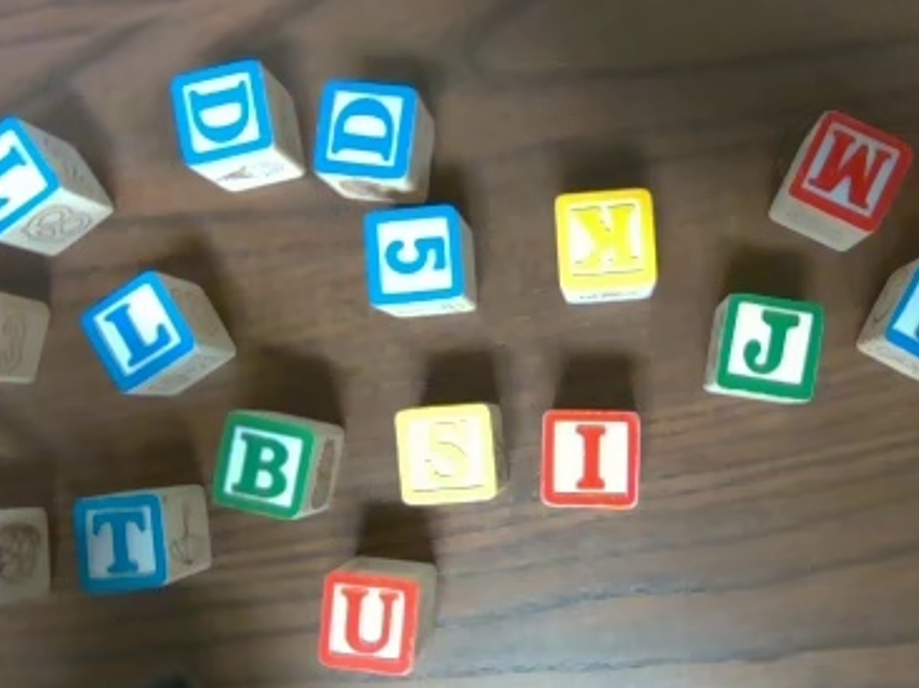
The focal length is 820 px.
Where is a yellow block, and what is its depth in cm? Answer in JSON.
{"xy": [450, 468], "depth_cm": 25.7}
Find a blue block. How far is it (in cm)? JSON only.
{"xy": [121, 541], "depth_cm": 26.3}
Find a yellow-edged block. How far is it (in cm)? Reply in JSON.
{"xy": [601, 217], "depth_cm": 25.3}
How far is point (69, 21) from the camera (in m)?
0.29
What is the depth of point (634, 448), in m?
0.25
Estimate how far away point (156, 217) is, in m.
0.29
